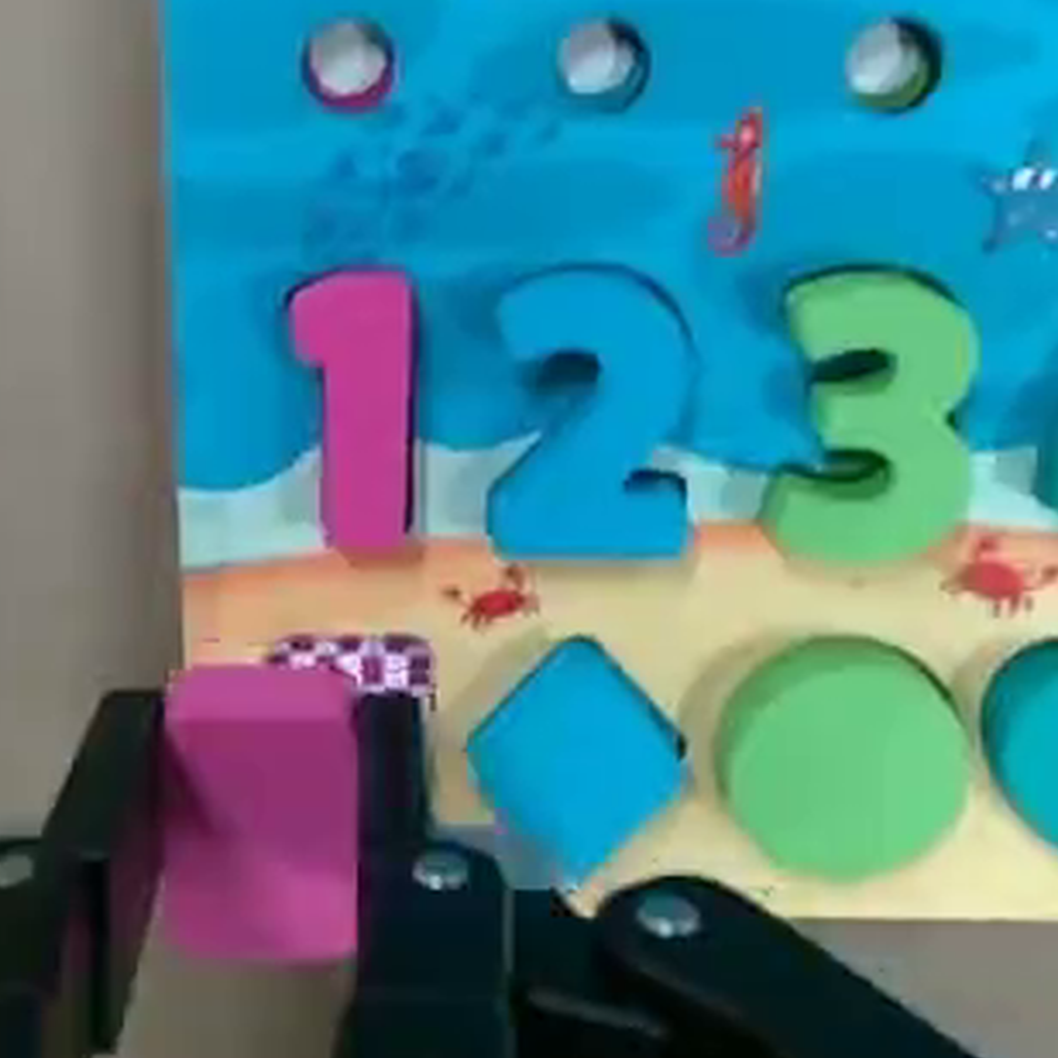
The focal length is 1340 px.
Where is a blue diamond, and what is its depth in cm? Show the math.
Pixel: (578, 750)
Endpoints: (513, 691), (638, 833)
Apparent span = sqrt((638 - 513)^2 + (833 - 691)^2) = 189 px
Real span: about 2.8 cm
Distance = focal length * real span / apparent span = 1340 * 2.8 / 189 = 19.9 cm
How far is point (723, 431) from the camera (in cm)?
18.1
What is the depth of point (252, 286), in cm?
18.0
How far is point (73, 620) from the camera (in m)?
0.199
